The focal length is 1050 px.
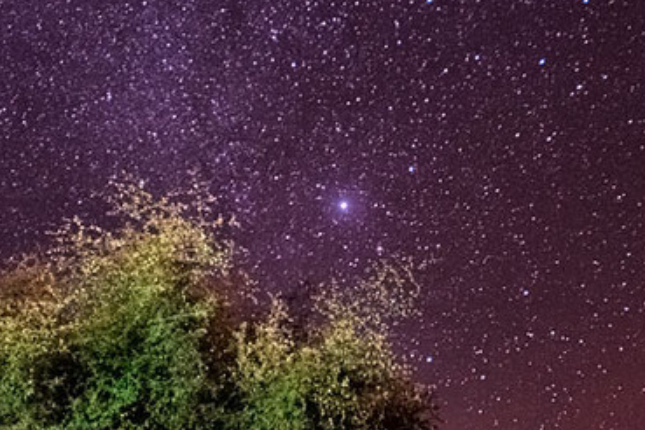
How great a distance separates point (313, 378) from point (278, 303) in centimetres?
173

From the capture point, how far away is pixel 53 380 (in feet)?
41.1

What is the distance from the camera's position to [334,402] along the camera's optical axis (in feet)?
41.9

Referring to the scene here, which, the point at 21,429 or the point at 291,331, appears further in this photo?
the point at 291,331

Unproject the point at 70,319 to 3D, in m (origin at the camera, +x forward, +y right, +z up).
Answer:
(13.73, -3.17, -1.35)

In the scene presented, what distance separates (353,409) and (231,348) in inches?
69.7

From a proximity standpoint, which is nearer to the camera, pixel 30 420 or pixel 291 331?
pixel 30 420

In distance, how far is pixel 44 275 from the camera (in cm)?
1483

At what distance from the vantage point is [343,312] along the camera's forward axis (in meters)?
13.8

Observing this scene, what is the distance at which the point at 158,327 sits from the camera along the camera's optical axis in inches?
495

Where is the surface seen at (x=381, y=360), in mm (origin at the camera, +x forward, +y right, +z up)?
(13650, 783, -1929)

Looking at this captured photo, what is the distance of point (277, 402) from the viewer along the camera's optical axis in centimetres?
1246

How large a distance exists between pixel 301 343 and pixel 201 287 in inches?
59.3

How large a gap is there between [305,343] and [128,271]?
255 cm

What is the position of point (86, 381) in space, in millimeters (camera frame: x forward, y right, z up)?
(12801, -2790, -2017)

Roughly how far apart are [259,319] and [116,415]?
9.47 ft

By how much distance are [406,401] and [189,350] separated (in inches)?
152

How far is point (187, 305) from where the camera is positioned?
13.0m

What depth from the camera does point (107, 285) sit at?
13.3 meters

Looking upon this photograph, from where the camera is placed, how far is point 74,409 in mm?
12318
